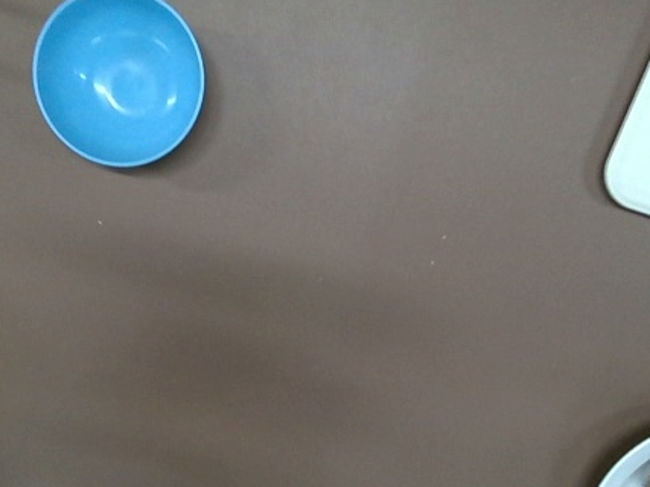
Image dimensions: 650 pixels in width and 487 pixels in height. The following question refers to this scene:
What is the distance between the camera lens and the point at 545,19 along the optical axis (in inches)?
20.12

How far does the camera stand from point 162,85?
49.0 cm

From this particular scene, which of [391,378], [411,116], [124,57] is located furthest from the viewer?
[391,378]

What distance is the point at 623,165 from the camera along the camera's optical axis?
53.2 centimetres

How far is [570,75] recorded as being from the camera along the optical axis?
51.9cm

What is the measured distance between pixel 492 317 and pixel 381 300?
10.3cm

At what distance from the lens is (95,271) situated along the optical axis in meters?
0.522

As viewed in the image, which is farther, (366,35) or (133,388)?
(133,388)

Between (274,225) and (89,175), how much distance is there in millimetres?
170

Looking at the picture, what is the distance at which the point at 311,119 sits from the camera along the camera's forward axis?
512mm

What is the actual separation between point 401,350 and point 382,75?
244 millimetres

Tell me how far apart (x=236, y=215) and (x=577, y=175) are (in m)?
0.297

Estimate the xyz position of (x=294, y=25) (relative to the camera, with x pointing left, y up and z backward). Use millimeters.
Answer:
(26, 180, -499)

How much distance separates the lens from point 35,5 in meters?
0.483

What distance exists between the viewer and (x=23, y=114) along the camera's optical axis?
0.496 m

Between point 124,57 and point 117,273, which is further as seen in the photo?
point 117,273

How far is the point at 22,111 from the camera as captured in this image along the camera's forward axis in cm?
49.6

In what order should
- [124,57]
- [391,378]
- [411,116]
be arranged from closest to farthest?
[124,57] → [411,116] → [391,378]

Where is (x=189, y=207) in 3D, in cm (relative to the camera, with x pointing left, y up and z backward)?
(12.0, 3.1, -51.8)

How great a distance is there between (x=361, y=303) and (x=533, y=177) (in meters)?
0.184

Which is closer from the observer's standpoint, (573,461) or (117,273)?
(117,273)

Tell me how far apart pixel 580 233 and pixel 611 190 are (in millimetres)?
43

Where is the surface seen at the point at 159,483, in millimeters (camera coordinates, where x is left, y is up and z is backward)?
(165, -239, -559)
